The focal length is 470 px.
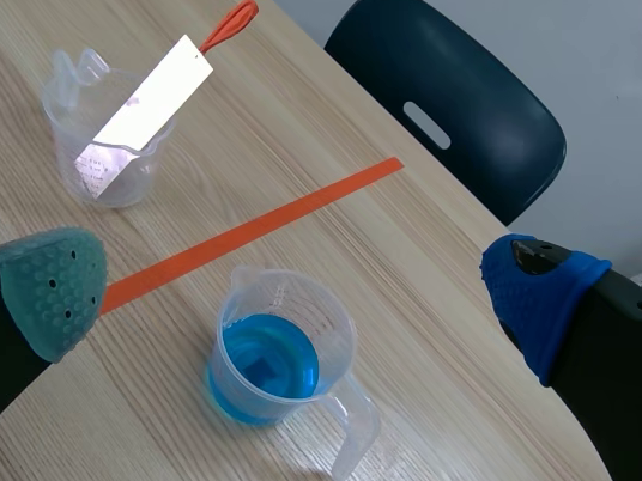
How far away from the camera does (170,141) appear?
0.48 m

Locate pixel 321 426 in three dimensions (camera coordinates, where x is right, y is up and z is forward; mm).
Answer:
(1, -146, 366)

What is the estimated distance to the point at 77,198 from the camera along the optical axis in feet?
1.32

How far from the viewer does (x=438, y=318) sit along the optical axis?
47.2cm

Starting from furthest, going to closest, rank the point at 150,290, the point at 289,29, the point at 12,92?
1. the point at 289,29
2. the point at 12,92
3. the point at 150,290

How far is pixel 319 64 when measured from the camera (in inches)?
26.17

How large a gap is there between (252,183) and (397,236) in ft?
0.55

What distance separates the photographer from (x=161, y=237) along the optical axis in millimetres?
412

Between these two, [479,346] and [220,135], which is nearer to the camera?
[479,346]

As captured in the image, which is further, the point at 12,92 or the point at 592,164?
the point at 592,164

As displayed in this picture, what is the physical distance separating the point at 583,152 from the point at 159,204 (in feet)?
4.41

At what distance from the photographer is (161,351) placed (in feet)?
1.17

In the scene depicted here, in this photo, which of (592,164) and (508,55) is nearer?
(508,55)

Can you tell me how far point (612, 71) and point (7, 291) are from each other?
1.44 m

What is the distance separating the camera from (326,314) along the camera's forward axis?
34.3 cm

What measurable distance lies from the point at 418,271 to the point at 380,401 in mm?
157

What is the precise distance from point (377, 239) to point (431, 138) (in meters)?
0.37

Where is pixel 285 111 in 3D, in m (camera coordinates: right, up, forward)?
(-0.043, 0.158, 0.576)

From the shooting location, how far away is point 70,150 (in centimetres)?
34.4

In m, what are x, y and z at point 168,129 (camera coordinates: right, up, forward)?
(-0.119, 0.086, 0.369)

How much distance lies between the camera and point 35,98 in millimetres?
450

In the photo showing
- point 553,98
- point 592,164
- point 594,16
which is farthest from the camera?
point 592,164

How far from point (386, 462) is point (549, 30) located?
3.771 ft
